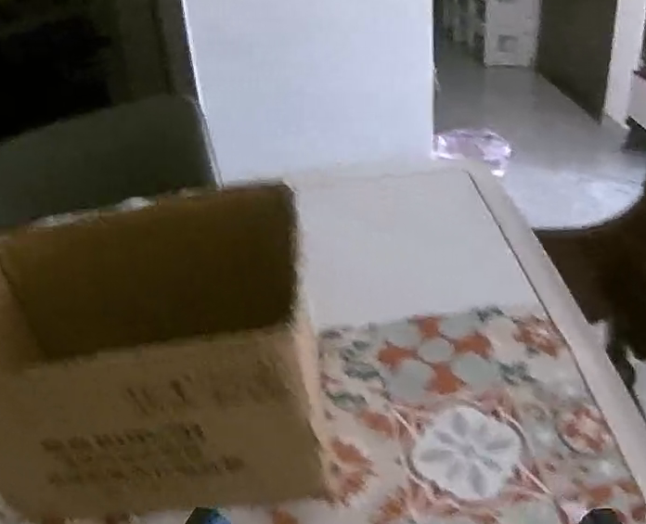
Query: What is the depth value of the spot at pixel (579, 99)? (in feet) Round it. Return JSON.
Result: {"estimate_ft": 9}
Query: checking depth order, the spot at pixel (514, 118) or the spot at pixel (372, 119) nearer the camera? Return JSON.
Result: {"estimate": "spot at pixel (372, 119)"}
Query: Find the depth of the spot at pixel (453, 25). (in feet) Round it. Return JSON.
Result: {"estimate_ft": 12}
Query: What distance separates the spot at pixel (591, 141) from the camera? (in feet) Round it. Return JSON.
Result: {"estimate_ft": 8}
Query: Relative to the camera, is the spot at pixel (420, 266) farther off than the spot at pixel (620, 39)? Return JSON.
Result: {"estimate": false}
